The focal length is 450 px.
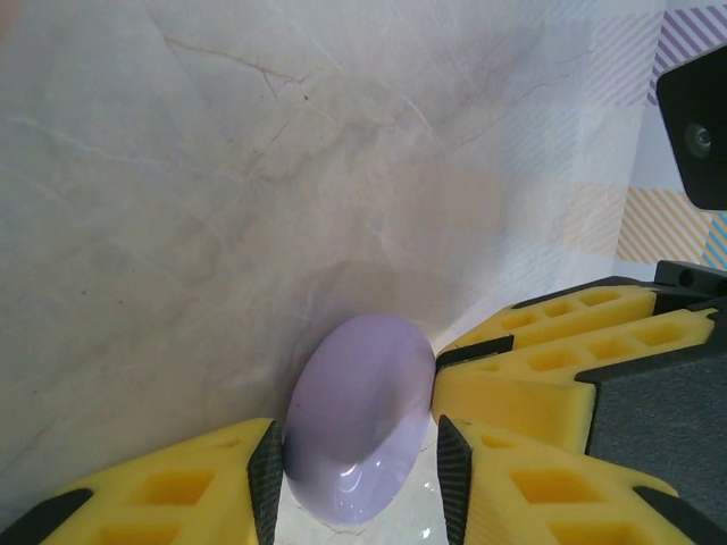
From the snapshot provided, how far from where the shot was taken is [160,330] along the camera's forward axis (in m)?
0.072

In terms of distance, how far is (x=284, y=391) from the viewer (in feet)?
0.326

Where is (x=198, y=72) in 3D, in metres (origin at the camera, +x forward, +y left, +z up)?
(0.068, 0.024, 0.031)

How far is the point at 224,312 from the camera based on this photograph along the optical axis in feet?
0.268

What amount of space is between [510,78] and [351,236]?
0.099m

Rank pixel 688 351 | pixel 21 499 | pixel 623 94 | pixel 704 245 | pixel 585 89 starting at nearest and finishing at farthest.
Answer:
pixel 21 499, pixel 688 351, pixel 585 89, pixel 623 94, pixel 704 245

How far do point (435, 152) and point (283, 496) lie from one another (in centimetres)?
10.0

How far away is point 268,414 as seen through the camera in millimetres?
97

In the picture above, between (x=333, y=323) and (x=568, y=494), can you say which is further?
(x=333, y=323)

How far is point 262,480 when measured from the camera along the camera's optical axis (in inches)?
3.13

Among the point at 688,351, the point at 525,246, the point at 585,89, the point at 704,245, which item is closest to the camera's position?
the point at 688,351

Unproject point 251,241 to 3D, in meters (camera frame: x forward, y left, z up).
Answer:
(0.083, 0.020, 0.006)

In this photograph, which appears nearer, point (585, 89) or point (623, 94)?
point (585, 89)

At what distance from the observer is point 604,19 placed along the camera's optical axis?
0.241 metres

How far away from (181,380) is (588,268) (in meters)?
0.363

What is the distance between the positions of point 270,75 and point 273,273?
37mm

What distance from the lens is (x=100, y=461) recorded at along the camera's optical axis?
6.9 cm

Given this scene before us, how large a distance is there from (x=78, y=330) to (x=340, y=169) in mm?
59

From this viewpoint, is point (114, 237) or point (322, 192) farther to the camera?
point (322, 192)

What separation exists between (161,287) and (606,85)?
0.304 meters

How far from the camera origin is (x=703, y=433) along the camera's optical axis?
8.7 centimetres

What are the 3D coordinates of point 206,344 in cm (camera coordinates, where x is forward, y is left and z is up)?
(8.0, 2.7, -1.3)

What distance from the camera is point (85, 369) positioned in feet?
0.210
